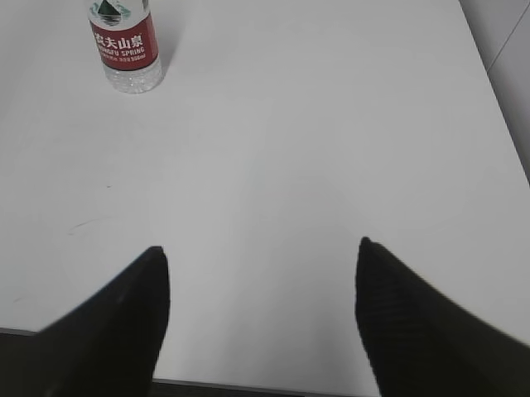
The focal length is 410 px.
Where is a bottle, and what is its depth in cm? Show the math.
Location: (122, 45)
Opposite edges: (97, 50), (155, 38)
Apparent size = sqrt((155 - 97)^2 + (50 - 38)^2) = 59 px
True size ≈ 6.2 cm
Distance from the camera = focal length * true size / apparent size = 410 * 6.2 / 59 = 43.1 cm
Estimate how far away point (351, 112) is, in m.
0.487
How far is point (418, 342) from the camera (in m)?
0.083
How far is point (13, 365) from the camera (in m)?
0.066
